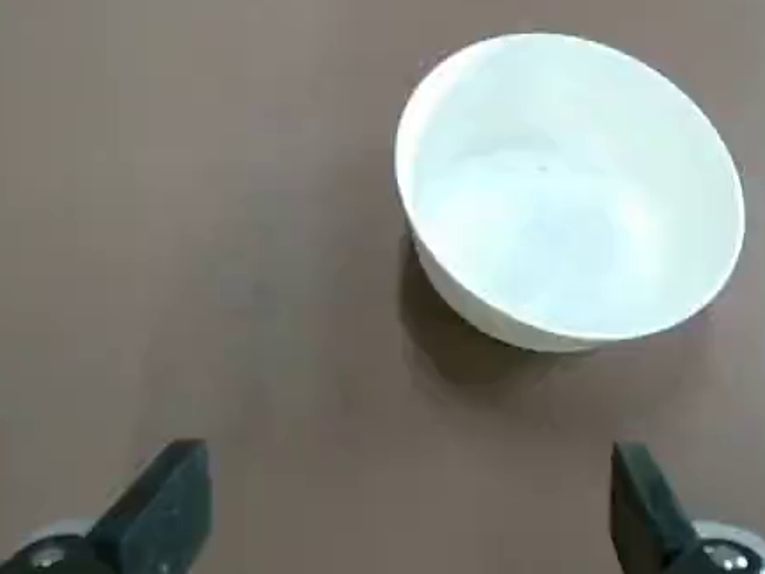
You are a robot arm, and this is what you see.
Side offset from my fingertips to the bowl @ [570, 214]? 51 mm to the right
